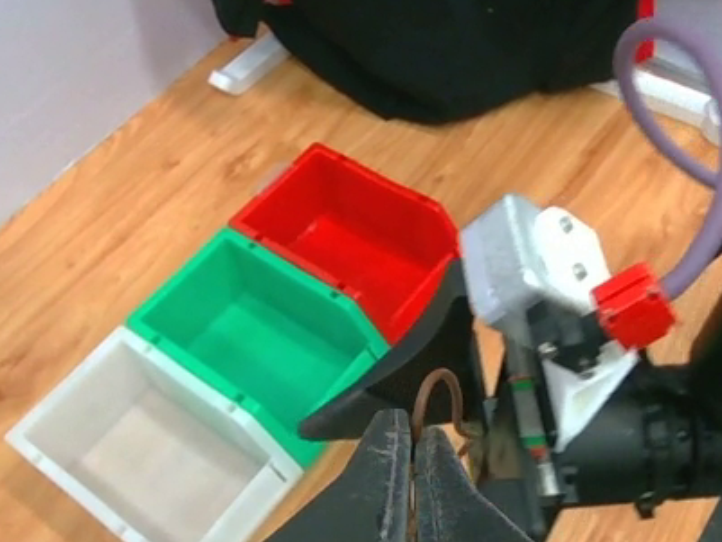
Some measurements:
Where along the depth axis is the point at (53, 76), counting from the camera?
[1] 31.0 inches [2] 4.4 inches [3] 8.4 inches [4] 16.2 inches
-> 1
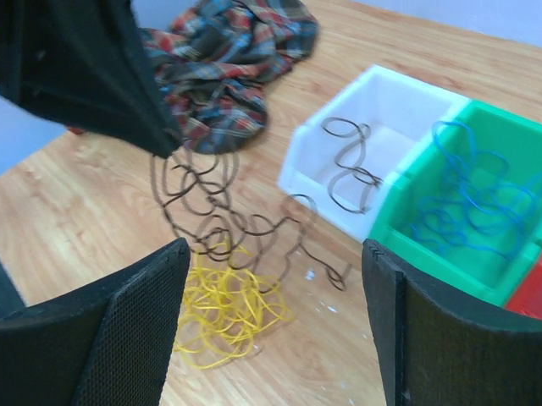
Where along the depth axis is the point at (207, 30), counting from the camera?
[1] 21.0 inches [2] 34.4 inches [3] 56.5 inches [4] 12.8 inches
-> 1
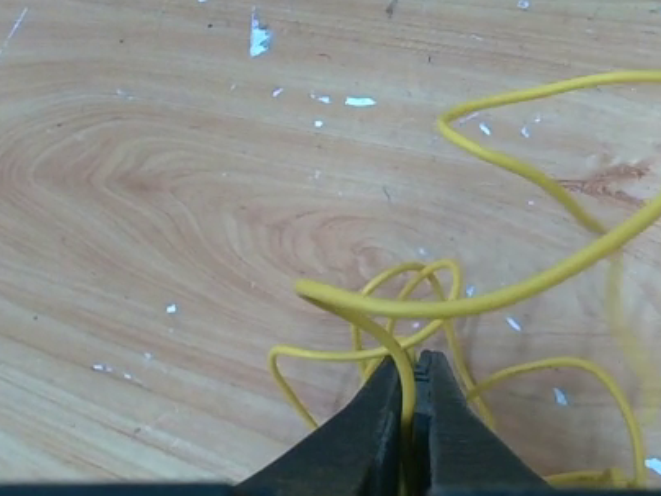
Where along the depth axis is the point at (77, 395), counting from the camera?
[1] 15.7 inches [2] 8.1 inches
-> 2
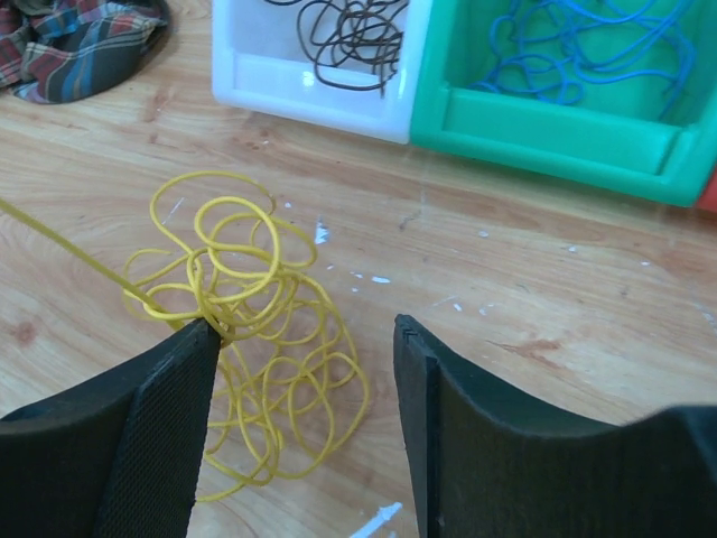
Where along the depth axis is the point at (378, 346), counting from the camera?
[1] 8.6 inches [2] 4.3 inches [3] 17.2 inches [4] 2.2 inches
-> 1
